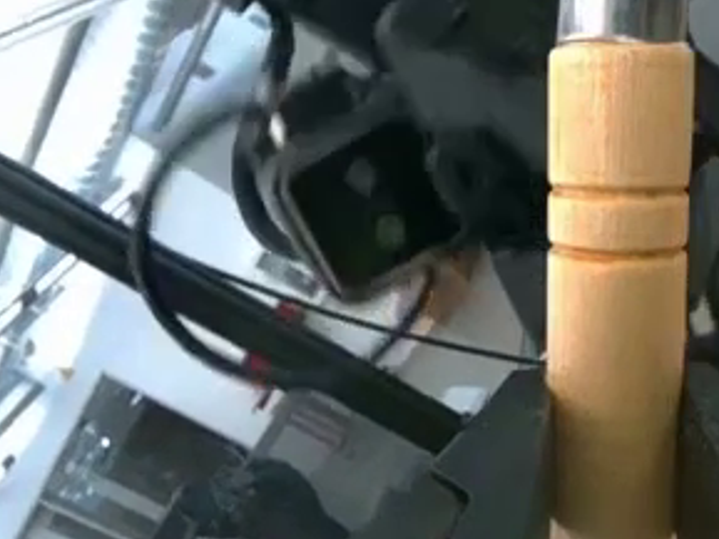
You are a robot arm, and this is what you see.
Question: Which of the two, the point at <1, 299> or the point at <327, 165>, is further from the camera? Answer in a sentence.
Answer: The point at <1, 299> is the more distant one.

Question: What's farther from the viewpoint: the point at <319, 68> or the point at <103, 23>? Tell me briefly.
Answer: Farther: the point at <103, 23>

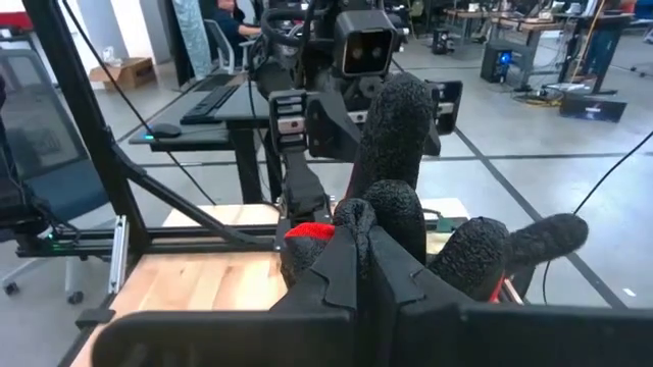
Question: Which of the two, the point at <648, 125> or the point at <192, 43>, is further from the camera? Answer in a sentence.
Answer: The point at <192, 43> is the more distant one.

Question: What's farther from the viewpoint: the point at <321, 293> or the point at <117, 103>? Tell me briefly.
Answer: Farther: the point at <117, 103>

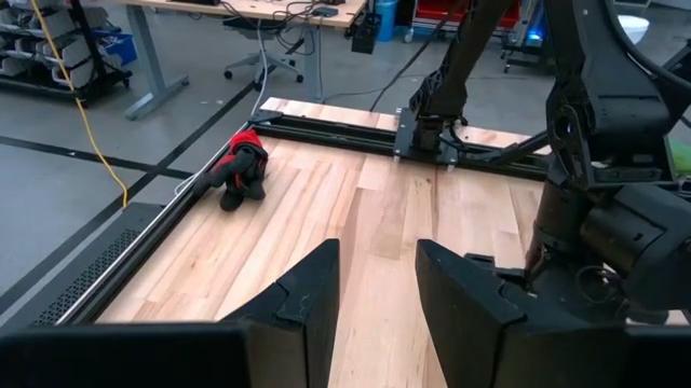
Question: Which of the two, the point at <401, 369> or the point at <98, 105>, is further from the camera? Answer in a sentence.
Answer: The point at <98, 105> is the more distant one.

Question: What's farther from the viewpoint: the point at <485, 66> or the point at <124, 146>? Tell me briefly.
Answer: Farther: the point at <485, 66>

